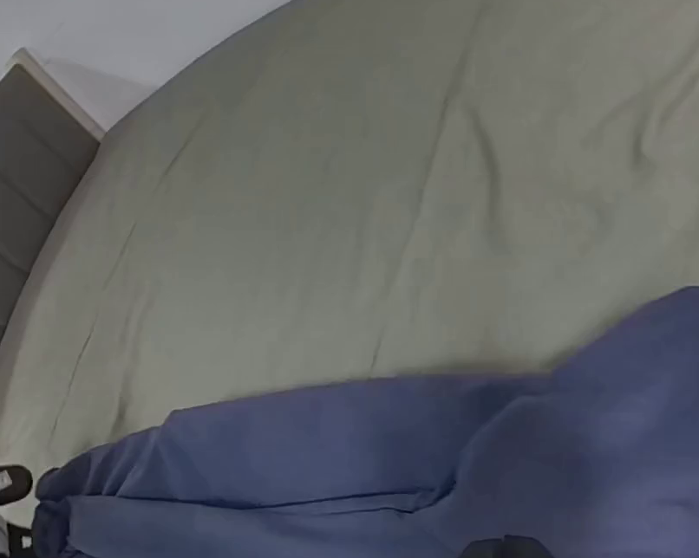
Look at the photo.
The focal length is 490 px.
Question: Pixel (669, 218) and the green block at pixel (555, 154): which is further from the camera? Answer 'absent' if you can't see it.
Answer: absent

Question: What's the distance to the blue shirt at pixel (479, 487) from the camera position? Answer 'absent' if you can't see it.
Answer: 8.0 inches

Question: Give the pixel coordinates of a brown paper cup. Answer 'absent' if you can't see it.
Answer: absent

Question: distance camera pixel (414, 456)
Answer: 9.7 inches

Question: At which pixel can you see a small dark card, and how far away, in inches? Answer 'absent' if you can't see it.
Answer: absent

